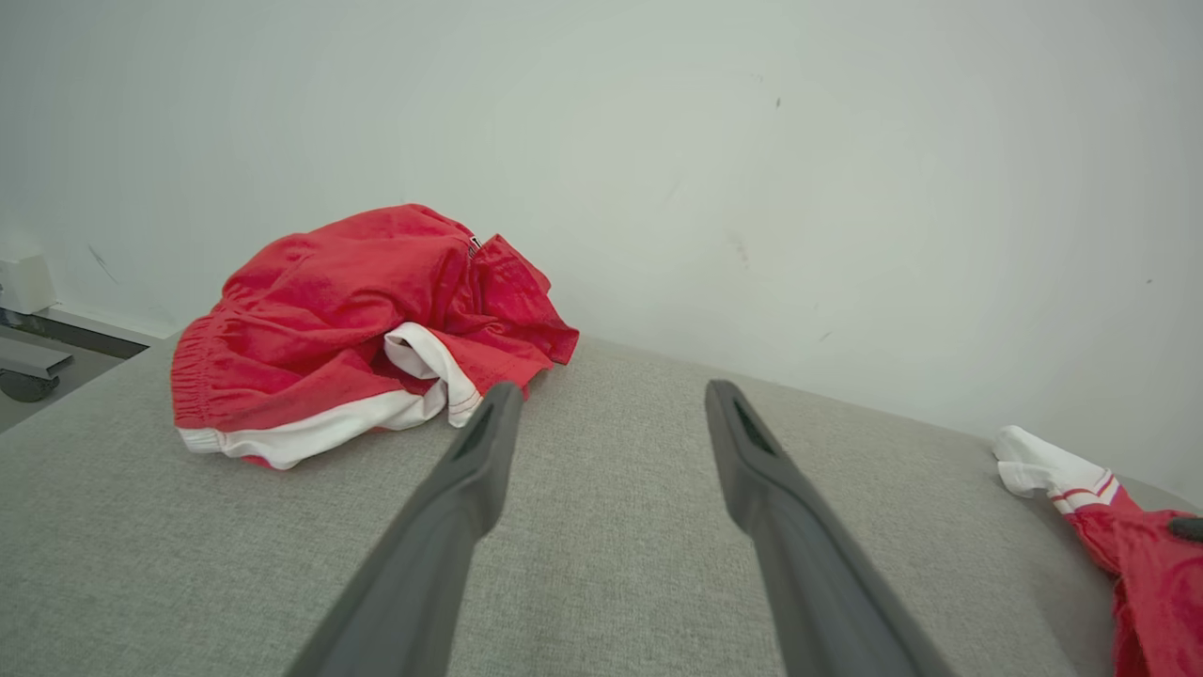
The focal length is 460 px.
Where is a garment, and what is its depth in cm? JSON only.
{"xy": [373, 321], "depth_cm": 23.6}
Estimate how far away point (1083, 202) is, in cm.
53.0
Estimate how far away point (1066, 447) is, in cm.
69.0
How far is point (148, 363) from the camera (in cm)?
27.8
